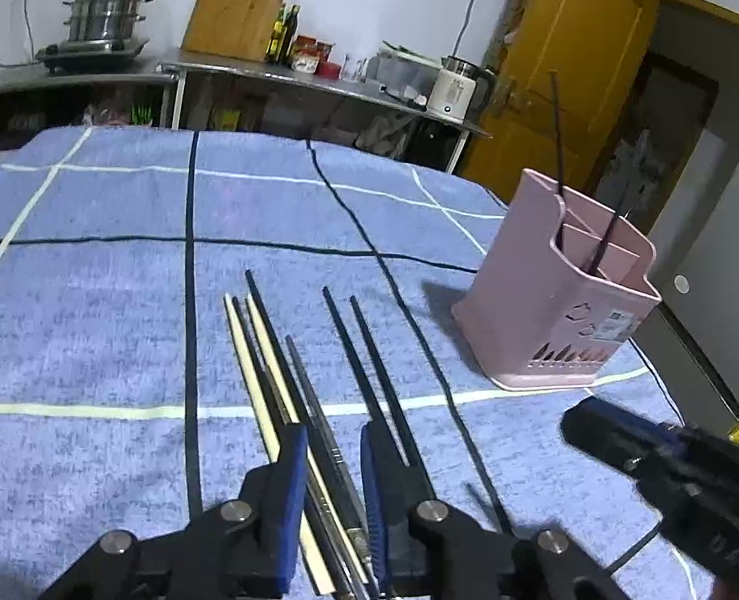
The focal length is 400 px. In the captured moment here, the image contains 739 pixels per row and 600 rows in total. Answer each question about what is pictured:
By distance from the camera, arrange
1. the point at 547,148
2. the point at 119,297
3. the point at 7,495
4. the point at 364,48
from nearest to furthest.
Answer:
1. the point at 7,495
2. the point at 119,297
3. the point at 364,48
4. the point at 547,148

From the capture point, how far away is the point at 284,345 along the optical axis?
0.242 meters

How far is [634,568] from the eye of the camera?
0.181m

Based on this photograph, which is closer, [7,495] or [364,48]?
[7,495]

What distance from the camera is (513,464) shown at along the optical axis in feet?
0.744

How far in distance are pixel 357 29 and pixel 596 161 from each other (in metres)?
1.353

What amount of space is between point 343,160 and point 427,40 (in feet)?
4.493

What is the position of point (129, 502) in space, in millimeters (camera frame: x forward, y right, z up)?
(134, -104, -88)

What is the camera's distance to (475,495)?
0.662 feet

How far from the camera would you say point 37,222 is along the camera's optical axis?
243mm

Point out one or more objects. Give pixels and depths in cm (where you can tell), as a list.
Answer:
- pot [104, 18]
- pink utensil holder [562, 328]: 25.9 cm
- cloth-covered table [46, 308]: 18.8 cm
- cutting board [237, 8]: 111.7 cm

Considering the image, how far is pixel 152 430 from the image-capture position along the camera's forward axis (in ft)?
0.546

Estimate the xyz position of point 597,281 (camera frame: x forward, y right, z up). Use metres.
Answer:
(0.232, 0.151, 0.015)

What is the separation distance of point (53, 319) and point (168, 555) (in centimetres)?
20.3

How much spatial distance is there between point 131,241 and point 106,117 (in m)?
1.012

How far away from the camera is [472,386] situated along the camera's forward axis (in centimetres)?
27.1

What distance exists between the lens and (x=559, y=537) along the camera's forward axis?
65mm

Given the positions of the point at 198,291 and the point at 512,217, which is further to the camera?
the point at 512,217
